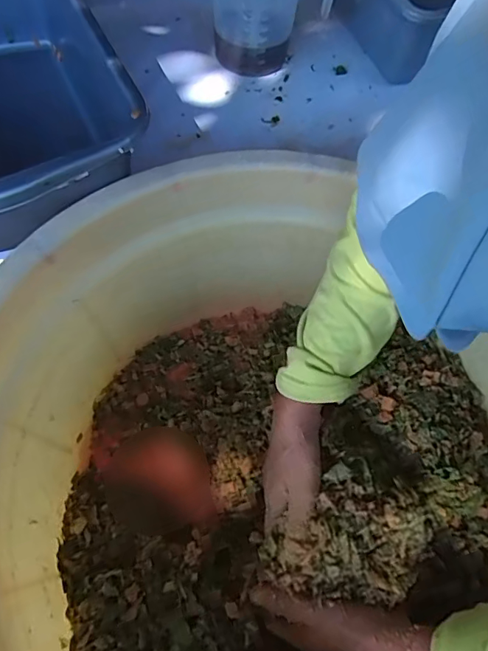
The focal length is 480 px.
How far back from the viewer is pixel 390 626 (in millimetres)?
383

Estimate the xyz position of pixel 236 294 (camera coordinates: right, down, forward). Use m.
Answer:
(-0.009, -0.042, 0.608)

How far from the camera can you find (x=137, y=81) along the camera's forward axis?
0.559 metres

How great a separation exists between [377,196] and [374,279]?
7.1cm

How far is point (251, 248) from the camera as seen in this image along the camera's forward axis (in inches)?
21.14

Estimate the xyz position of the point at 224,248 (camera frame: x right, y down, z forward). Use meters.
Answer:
(-0.021, -0.087, 0.526)

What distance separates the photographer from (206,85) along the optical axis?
0.568m

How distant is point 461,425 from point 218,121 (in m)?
0.427

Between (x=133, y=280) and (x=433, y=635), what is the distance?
39.5cm

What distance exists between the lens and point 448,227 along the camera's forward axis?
29.5cm

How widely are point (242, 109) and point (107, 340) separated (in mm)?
313

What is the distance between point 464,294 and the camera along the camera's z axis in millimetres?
320

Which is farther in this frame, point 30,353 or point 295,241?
point 295,241

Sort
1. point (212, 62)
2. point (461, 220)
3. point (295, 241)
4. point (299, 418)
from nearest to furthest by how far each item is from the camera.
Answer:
point (461, 220) < point (299, 418) < point (295, 241) < point (212, 62)

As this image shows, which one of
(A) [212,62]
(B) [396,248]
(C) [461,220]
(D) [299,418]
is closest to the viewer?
(C) [461,220]

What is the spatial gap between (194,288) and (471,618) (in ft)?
1.319

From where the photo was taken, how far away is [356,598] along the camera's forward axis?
0.400 metres

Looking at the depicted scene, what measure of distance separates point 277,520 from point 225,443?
121 millimetres

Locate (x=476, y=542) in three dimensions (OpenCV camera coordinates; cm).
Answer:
(21.3, 19.5, 44.6)

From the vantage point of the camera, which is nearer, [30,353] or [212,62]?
[30,353]

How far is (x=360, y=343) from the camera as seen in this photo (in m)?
0.415

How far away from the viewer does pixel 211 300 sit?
0.605 metres

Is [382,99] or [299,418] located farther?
[382,99]
